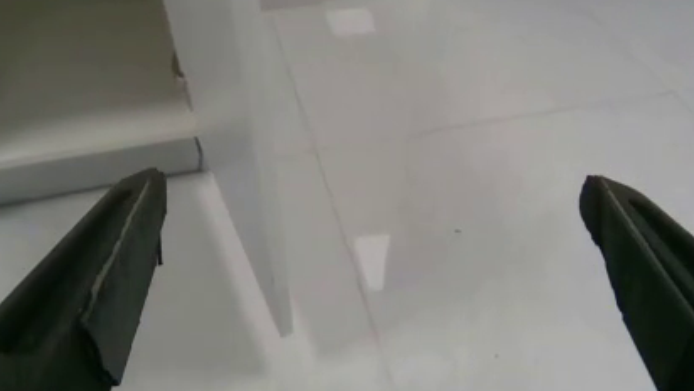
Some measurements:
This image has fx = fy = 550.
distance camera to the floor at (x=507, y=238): 34.9 inches
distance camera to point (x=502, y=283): 32.7 inches
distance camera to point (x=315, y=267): 33.2 inches
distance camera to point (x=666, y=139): 41.1 inches
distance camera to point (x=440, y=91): 44.5 inches
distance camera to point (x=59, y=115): 33.3 inches
